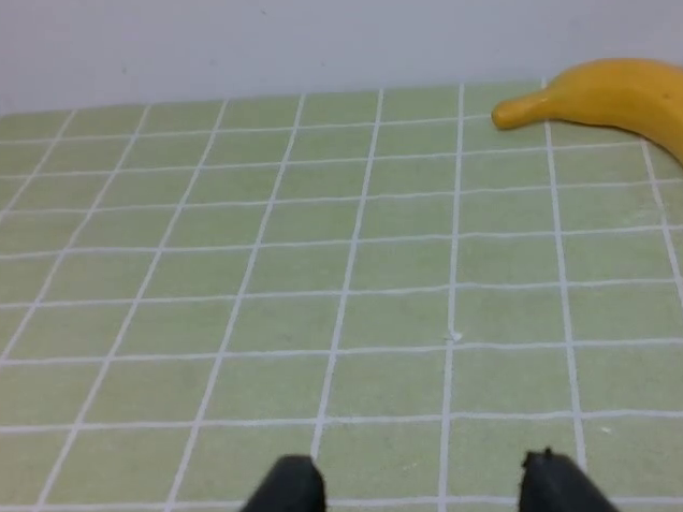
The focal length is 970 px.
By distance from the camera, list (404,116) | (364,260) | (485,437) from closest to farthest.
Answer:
(485,437), (364,260), (404,116)

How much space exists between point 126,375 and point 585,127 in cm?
27.3

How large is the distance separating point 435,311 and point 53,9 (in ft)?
1.00

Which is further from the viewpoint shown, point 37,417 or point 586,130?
point 586,130

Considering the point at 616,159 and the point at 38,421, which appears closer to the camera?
the point at 38,421

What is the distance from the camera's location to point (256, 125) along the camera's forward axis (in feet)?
1.84

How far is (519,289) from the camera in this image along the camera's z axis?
409 mm

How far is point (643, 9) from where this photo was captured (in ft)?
1.77

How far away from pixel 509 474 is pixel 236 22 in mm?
336

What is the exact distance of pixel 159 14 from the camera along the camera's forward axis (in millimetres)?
564

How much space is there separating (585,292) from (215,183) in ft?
0.69

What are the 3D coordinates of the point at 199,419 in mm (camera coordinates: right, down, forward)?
(-54, 62, 371)

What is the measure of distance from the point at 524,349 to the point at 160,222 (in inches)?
8.03

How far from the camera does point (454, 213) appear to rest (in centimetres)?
46.3

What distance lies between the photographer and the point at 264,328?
40.9 cm

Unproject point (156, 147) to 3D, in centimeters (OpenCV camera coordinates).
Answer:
(-10.3, -6.1, 55.3)

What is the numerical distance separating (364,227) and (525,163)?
9.4cm

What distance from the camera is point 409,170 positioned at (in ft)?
1.64

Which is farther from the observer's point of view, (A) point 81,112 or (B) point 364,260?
(A) point 81,112

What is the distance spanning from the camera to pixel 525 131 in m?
0.52

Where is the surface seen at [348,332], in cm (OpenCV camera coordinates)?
(0.3, 3.2, 40.1)

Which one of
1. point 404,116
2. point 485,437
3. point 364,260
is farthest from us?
point 404,116

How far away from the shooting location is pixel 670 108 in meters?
0.47
